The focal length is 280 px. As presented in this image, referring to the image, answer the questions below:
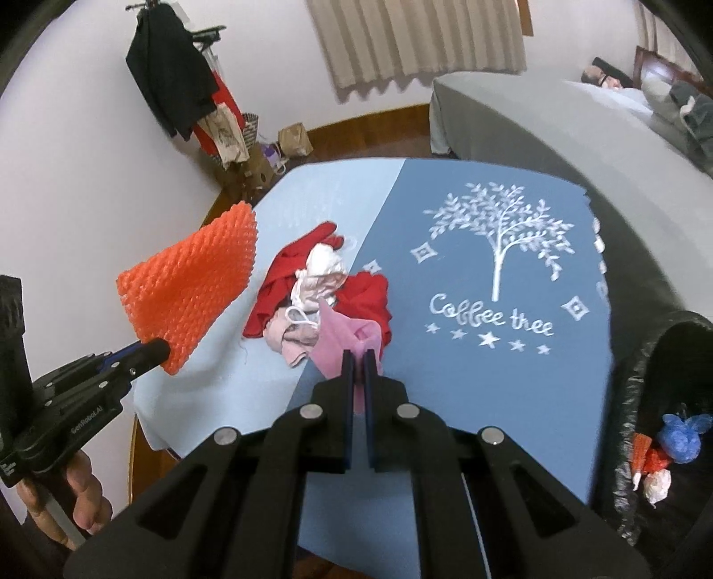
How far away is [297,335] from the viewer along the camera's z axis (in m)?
0.259

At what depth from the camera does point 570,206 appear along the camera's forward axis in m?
0.301

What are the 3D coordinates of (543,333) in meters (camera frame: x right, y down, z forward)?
(0.180, 0.040, 0.218)

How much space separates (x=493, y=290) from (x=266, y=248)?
32.3 cm

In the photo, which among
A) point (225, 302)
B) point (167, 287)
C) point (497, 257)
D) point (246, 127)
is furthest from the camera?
point (246, 127)

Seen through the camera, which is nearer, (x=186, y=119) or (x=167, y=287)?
(x=167, y=287)

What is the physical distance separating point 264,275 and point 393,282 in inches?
7.16

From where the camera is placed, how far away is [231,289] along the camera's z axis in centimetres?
21.7

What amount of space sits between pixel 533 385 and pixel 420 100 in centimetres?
220.3

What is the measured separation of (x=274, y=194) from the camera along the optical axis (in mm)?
516

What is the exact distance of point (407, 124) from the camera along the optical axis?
1.838m

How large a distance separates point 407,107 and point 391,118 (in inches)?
6.20

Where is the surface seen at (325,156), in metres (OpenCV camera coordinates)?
(-0.237, -1.014, 1.857)

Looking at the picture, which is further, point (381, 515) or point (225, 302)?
point (225, 302)

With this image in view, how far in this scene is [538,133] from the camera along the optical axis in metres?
0.585

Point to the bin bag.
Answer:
(628, 490)

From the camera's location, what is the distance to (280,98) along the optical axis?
5.342 feet

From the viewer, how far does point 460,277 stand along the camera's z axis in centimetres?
28.2
